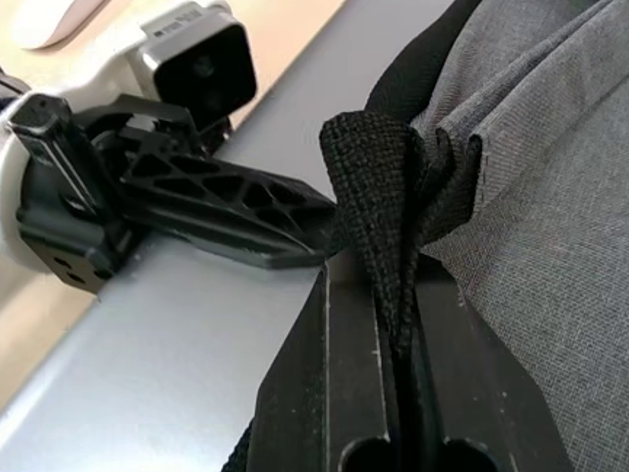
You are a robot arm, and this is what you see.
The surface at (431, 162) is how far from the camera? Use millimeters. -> 93
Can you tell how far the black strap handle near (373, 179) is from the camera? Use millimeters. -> 83
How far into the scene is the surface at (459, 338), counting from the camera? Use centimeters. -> 6.9
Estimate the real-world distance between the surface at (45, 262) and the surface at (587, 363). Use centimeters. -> 16.3
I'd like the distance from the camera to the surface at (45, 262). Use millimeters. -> 187
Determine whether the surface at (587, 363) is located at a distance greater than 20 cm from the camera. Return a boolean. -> false
